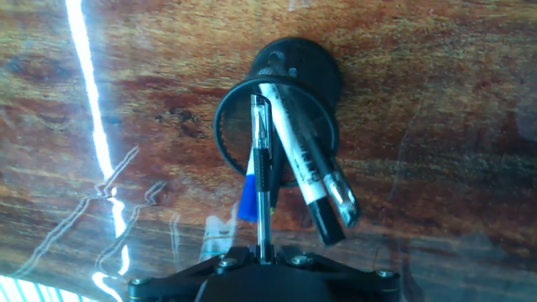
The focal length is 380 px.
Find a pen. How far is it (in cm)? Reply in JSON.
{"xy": [310, 184], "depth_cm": 26.3}
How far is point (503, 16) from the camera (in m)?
0.285
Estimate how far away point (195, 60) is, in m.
0.357
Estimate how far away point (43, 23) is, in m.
0.369
